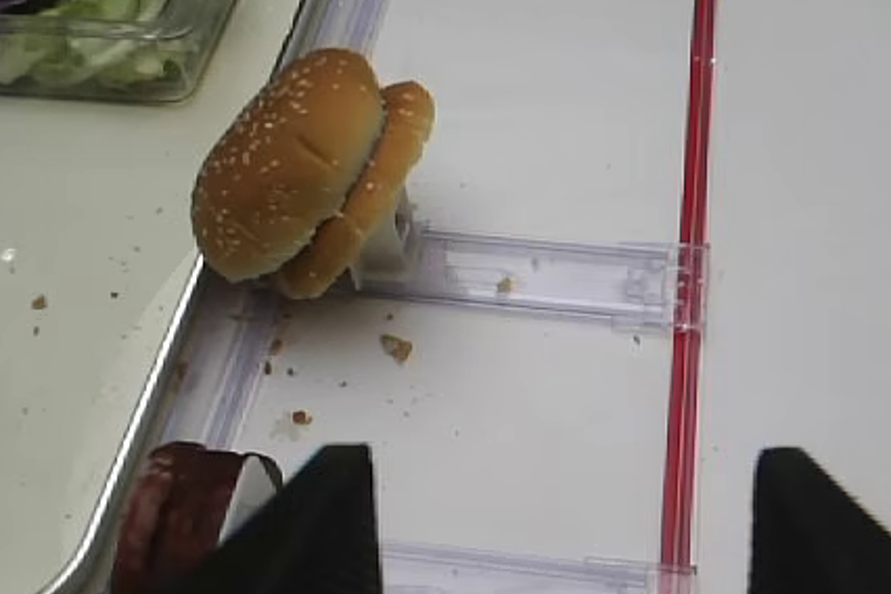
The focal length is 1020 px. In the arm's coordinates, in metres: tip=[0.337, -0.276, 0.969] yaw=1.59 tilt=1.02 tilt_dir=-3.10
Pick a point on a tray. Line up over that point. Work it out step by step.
Tray: at (47, 206)
Going straight down, the gripper lands: below the picture
Gap right in the picture ≈ -0.223 m
Gap up in the picture ≈ 0.224 m
Picture right, in the arm's axes = (cos(yaw), sin(yaw)) = (cos(1.59), sin(1.59)) = (-0.019, 1.000)
Picture up, in the arm's axes = (-sin(yaw), cos(yaw)) = (-1.000, -0.019)
Move = gap right · picture right + gap up · picture up = -0.223 · (-0.019, 1.000) + 0.224 · (-1.000, -0.019) = (-0.220, -0.227) m
Goal = tip + move = (0.337, -0.276) + (-0.220, -0.227) = (0.117, -0.503) m
Length of the move = √((-0.220)² + (-0.227)²) = 0.316 m
Lined up before the move (within 0.02 m)? 0.316 ≥ 0.02, so no
